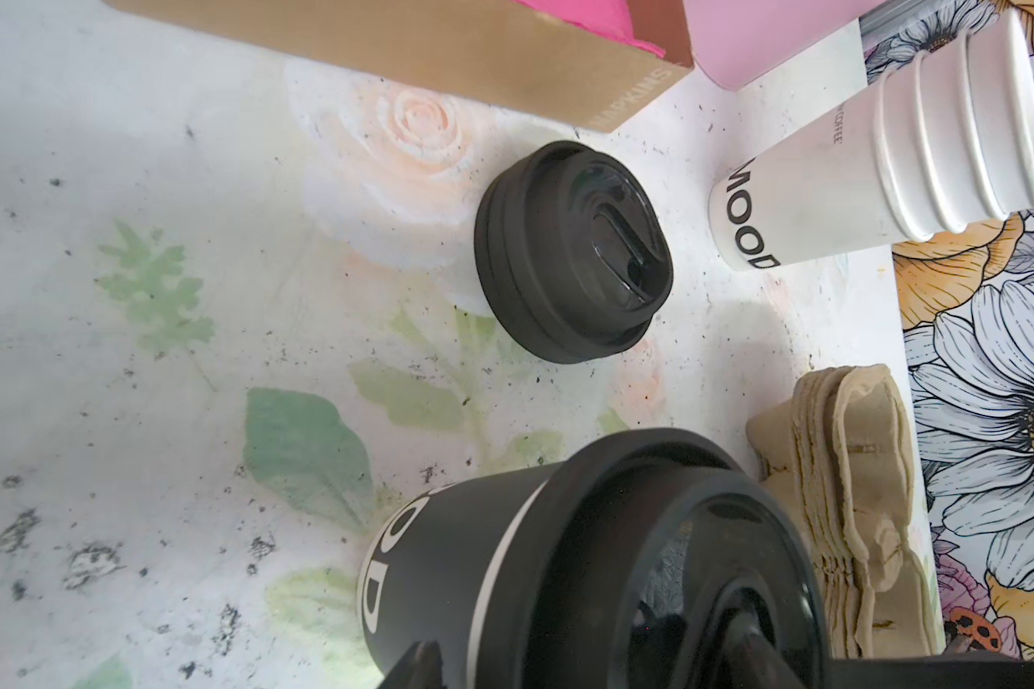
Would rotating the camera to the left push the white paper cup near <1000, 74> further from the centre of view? yes
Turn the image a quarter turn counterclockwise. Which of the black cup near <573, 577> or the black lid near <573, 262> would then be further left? the black lid
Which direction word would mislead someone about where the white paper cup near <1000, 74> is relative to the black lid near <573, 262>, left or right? left
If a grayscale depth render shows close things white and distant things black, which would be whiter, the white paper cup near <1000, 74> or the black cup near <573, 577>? the black cup
